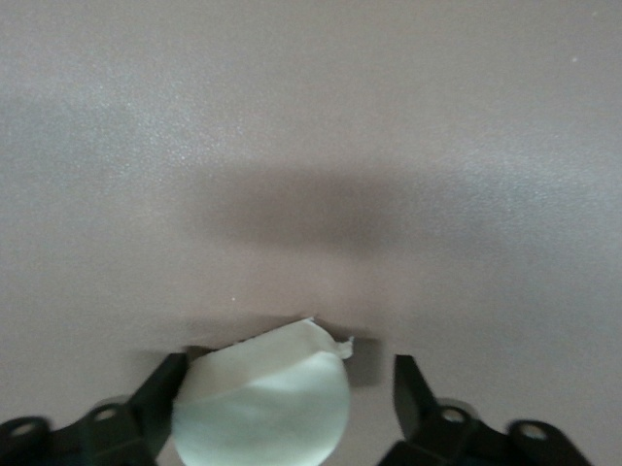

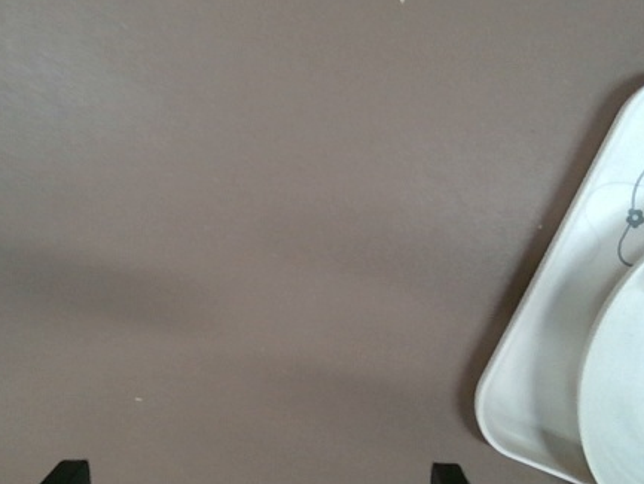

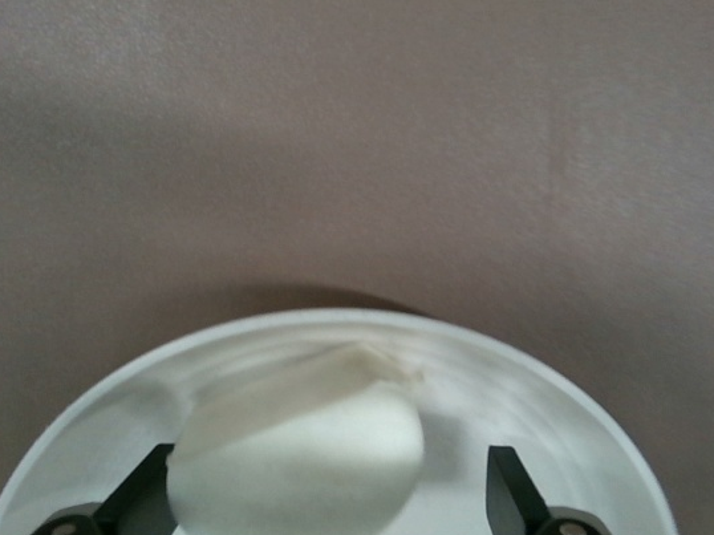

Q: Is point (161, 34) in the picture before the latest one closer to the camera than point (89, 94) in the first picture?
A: no
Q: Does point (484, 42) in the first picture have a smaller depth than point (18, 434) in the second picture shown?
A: yes
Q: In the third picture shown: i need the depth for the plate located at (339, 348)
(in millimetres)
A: 146 millimeters
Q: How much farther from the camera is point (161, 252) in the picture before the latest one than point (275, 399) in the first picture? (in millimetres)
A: 169 millimeters
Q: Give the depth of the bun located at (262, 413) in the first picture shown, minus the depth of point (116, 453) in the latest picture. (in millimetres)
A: -25 millimeters
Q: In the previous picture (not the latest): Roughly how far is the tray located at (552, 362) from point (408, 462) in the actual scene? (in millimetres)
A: 97 millimeters
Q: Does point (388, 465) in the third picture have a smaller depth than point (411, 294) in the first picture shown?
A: yes
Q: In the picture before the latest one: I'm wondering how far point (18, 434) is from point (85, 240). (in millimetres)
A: 113 millimeters
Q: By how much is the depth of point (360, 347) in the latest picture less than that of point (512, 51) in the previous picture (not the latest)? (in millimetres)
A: 152 millimeters
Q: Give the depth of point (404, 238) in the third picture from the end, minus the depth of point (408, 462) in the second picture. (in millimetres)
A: -173 millimeters
